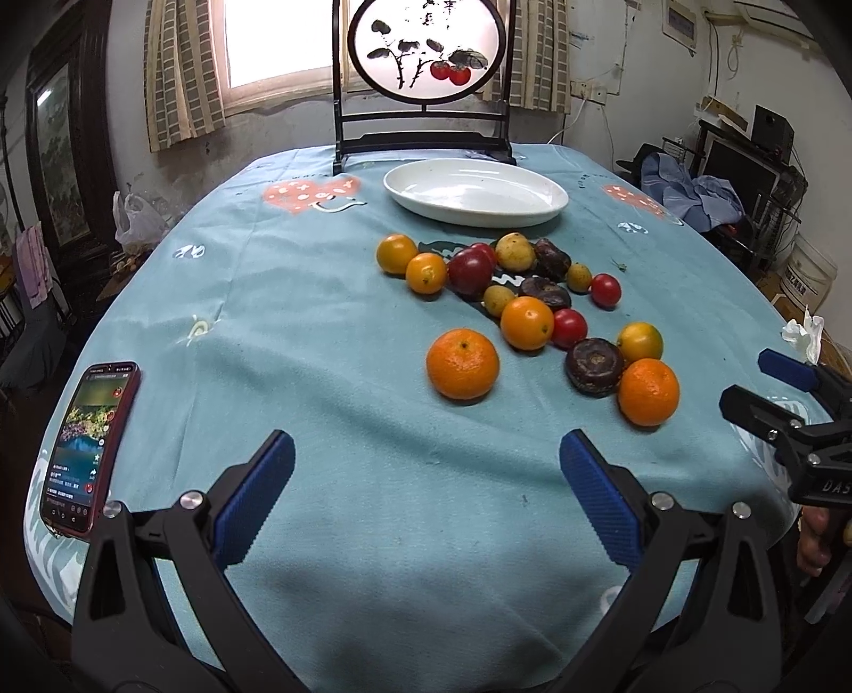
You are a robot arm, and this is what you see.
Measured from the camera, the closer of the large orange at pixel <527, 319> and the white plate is the large orange.
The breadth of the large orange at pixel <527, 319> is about 0.04 m.
